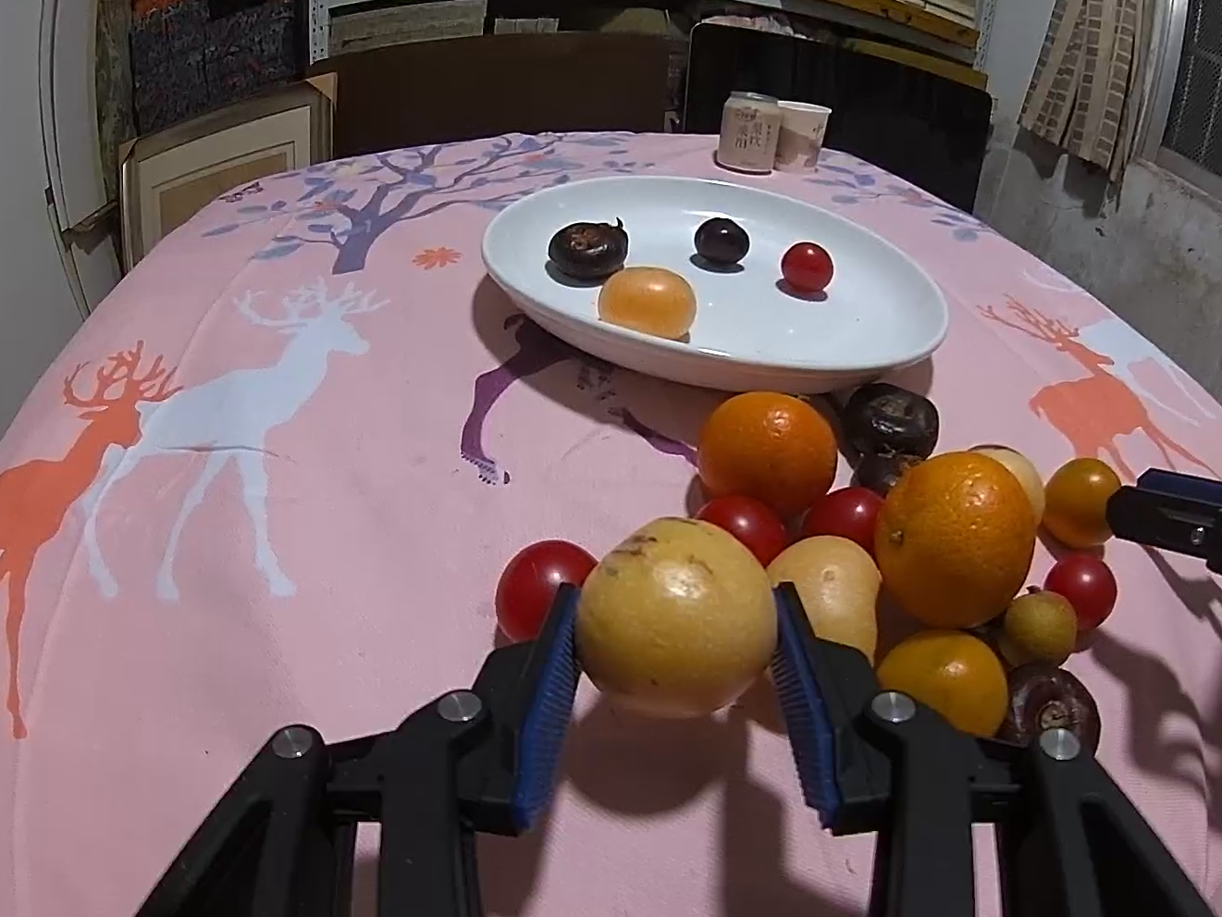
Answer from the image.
1. With x increasing rightward, is the step dx from the image centre to the white plate near (880, 315) positive?
yes
2. Is it true or false that the red tomato near (546, 566) lies on the side of the paper cup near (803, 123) opposite the right?
true
3. Which side of the paper cup would I tap, right or left as seen in the image, to move it closer to the red tomato near (546, 566)?
right
4. Which way should the white plate near (880, 315) slide to reach the nearer side edge of the photo, left or right?
right
5. If the two objects were slid sideways until they lined up along the camera's line of sight, which would be blocked from view, the red tomato near (546, 566) or the paper cup?
the paper cup
6. If a grayscale depth render shows close things white and distant things black, which would be whiter, the paper cup or the round yellow speckled fruit near (674, 620)?
the round yellow speckled fruit
